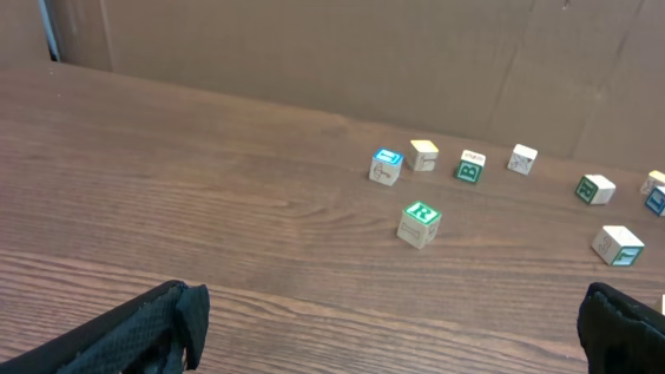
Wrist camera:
Since the blue-lettered cube @ 386,159 won't move, the pale cube @ 617,244 must go to the left in the image to meet it.
In image terms, the vertical direction the blue-lettered cube @ 386,159 must move to reach the pale cube @ 617,244 is down.
